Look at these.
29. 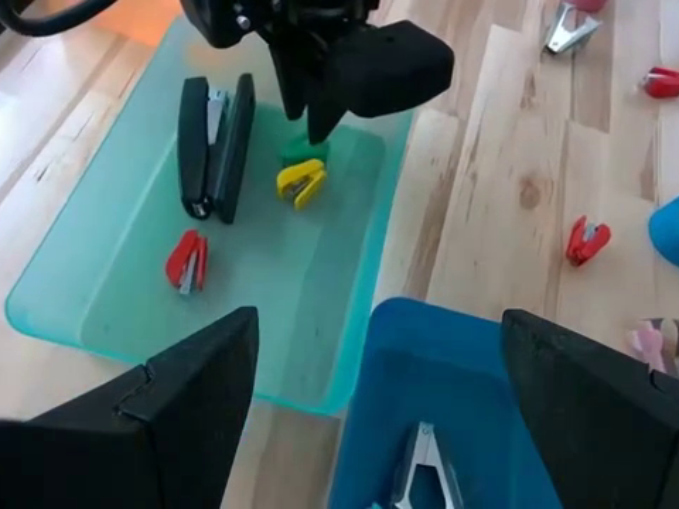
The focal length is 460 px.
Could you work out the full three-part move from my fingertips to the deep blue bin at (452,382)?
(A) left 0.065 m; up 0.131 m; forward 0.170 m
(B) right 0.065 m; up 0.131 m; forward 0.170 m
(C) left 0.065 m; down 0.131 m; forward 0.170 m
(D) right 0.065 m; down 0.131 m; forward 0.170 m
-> D
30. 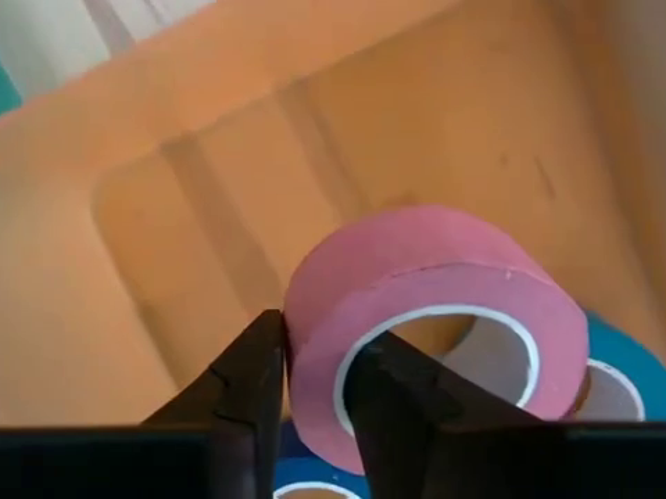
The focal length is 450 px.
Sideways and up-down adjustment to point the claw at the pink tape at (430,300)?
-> Right 0.019 m; up 0.018 m
